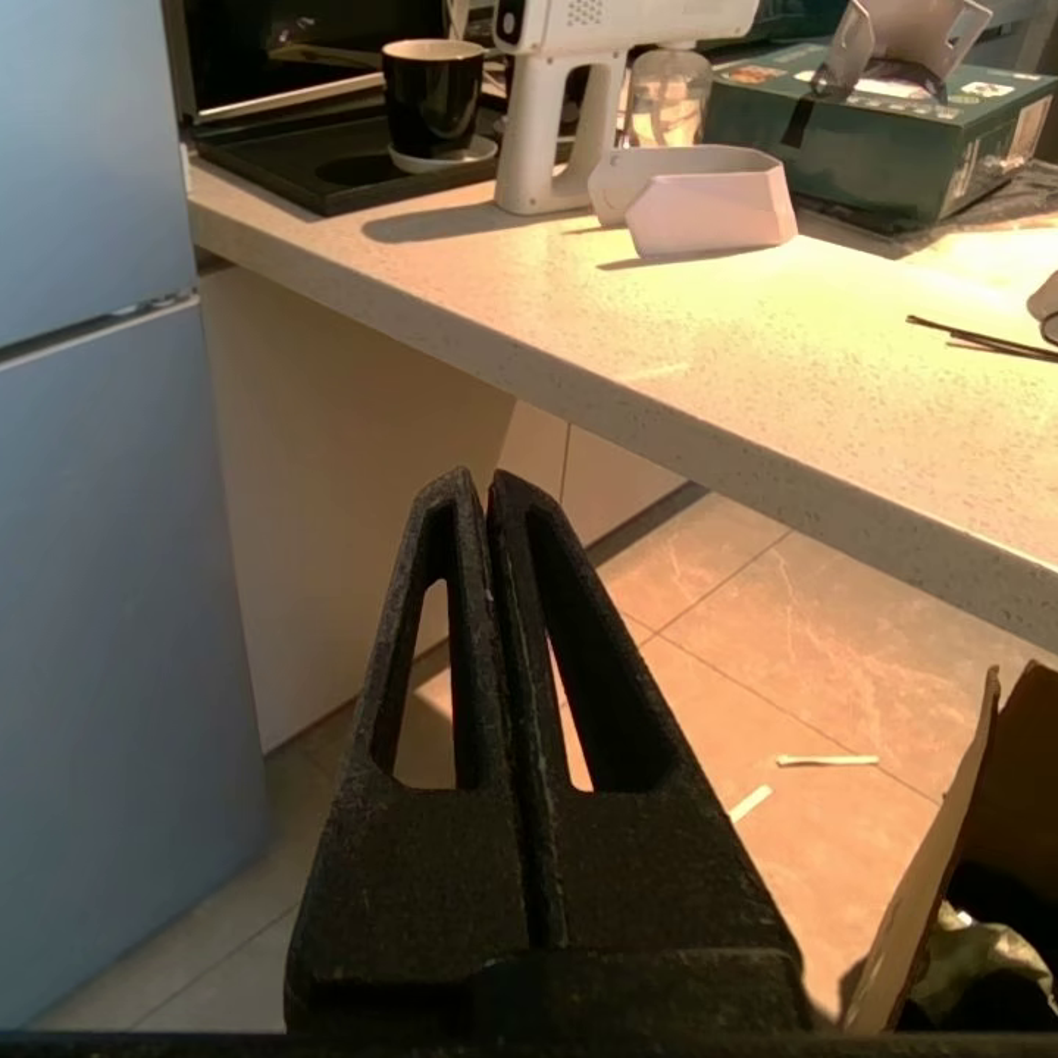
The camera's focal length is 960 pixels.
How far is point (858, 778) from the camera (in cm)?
138.4
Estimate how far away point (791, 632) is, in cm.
162.2
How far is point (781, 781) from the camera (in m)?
1.38
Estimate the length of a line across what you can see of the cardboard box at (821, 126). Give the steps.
Actual size ≈ 28.5 cm
Endpoints: (707, 111), (1031, 155)
Size in the image = sqrt((1031 - 707)^2 + (155 - 111)^2) = 327 px
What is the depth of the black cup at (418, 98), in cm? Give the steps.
Actual size ≈ 8.3 cm
Endpoints: (385, 98), (478, 98)
Size in the image = 478 - 385 = 93 px
Depth = focal length * actual size / size in the image = 960 * 8.3 / 93 = 85.7 cm
